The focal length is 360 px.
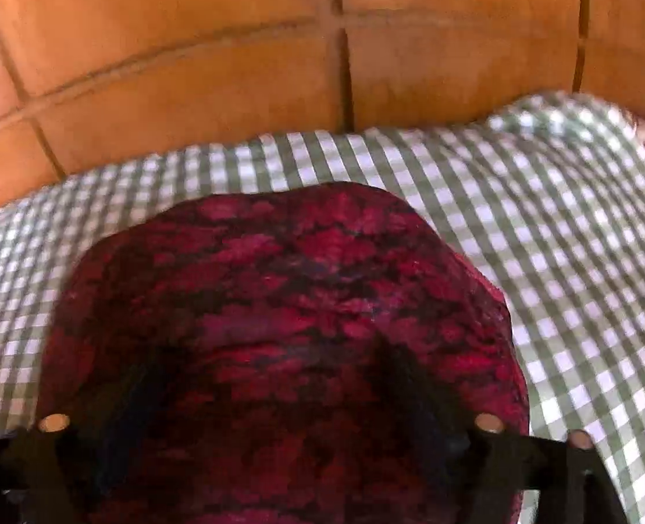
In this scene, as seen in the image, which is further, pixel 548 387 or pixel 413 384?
pixel 548 387

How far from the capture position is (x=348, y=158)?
1.077 ft

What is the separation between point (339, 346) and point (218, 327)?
0.134 ft

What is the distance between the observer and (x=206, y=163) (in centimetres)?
34.8

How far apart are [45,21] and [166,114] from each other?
0.205 m

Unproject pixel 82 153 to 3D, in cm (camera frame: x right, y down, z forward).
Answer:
(-31.5, -14.7, 37.9)

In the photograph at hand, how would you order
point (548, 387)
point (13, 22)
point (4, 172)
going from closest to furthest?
point (548, 387)
point (13, 22)
point (4, 172)

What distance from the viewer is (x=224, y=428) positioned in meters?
0.093

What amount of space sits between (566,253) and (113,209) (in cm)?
43.1

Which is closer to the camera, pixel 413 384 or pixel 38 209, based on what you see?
pixel 413 384

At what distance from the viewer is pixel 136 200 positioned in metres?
0.325

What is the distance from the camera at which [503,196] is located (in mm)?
292

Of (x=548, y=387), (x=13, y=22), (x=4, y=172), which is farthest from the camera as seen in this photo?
(x=4, y=172)

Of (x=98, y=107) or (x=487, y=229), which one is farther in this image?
(x=98, y=107)

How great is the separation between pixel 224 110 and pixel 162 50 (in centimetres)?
10.7

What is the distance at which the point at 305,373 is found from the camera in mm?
109

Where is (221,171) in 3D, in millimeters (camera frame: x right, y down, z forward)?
(-99, -91, 337)

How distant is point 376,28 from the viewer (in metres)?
0.339

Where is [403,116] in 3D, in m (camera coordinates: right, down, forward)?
(0.111, -0.187, 0.428)

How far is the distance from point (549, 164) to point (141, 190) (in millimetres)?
437

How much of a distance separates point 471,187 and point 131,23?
389 millimetres

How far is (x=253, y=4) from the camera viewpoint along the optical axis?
0.990 ft

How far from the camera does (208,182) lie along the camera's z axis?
1.082ft
